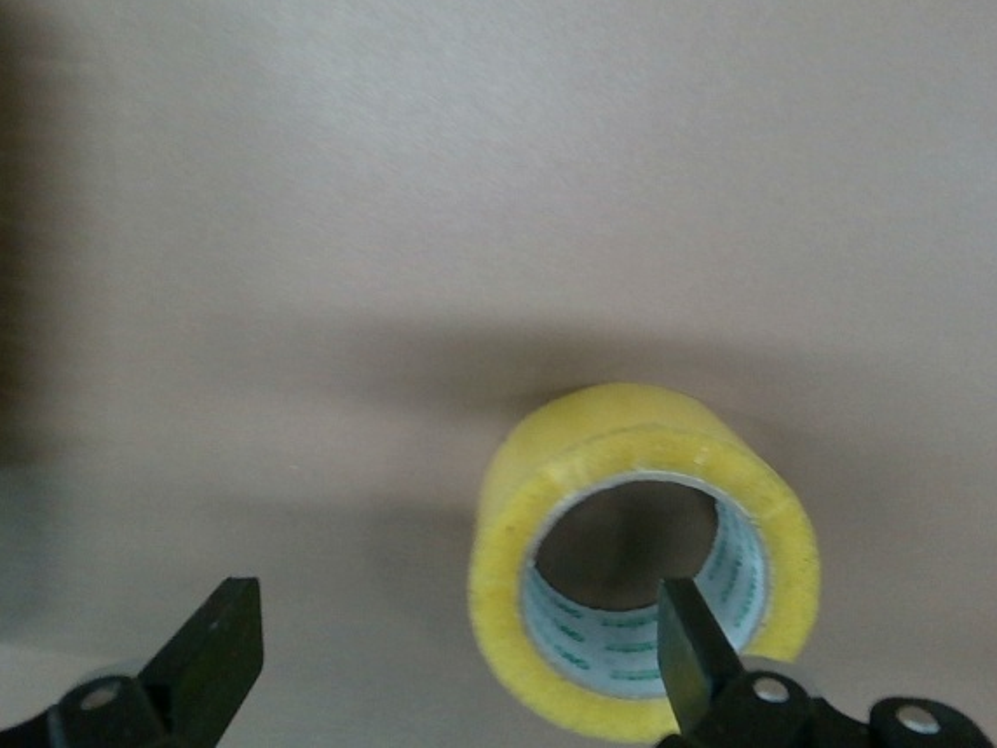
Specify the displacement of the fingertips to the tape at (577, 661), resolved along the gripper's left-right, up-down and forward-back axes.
Right 34 mm, down 45 mm and forward 45 mm.
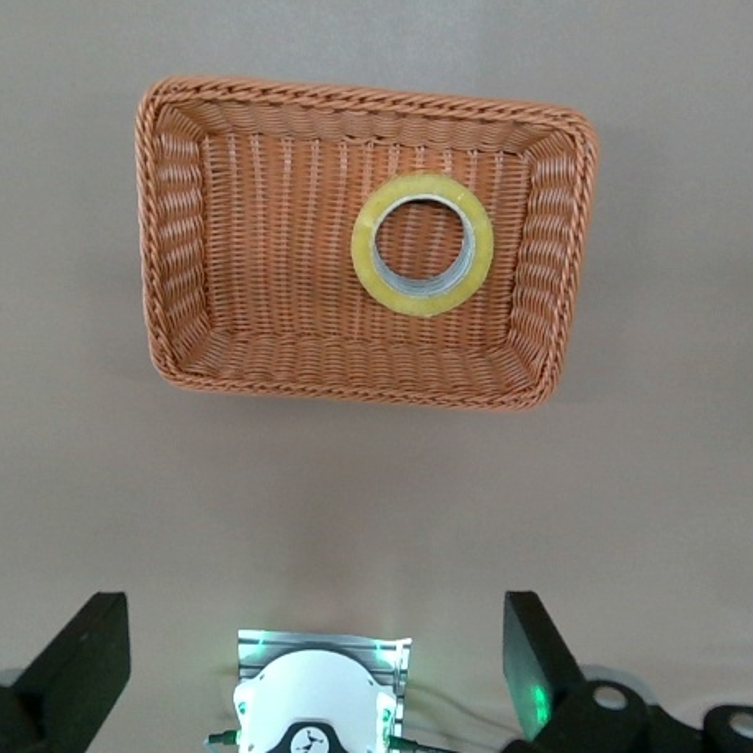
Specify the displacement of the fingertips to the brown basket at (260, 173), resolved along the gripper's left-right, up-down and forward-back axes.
Left 72 mm, up 189 mm and forward 381 mm.
